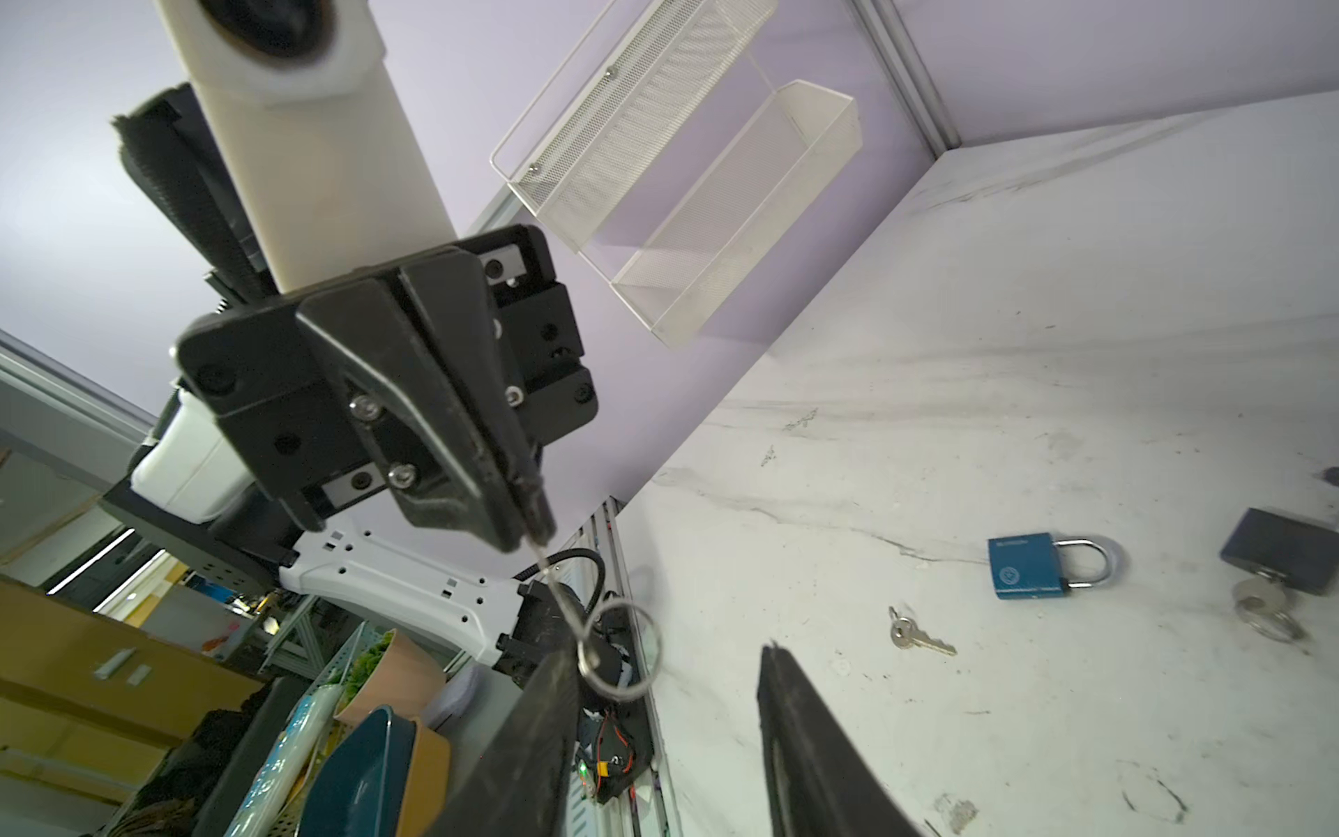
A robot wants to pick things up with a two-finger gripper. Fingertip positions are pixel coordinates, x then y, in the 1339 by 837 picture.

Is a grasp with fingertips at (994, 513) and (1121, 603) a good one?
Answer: No

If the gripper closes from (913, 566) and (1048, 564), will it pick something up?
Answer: No

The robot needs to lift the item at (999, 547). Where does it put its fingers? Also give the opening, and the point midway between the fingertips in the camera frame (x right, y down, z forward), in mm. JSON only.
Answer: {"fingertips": [[1043, 525], [1064, 618]], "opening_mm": 58, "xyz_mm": [243, 95, 291]}

